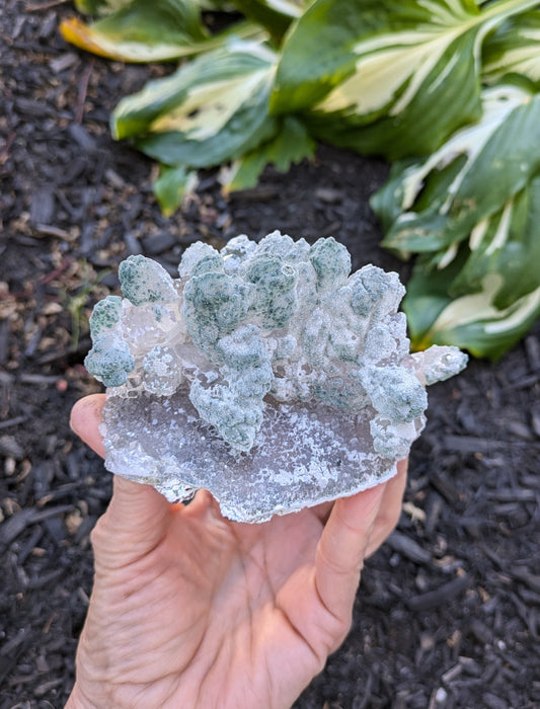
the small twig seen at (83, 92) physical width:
0.4 centimetres
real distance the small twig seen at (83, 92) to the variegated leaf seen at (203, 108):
7.6 centimetres
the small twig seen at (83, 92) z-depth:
59.6 centimetres
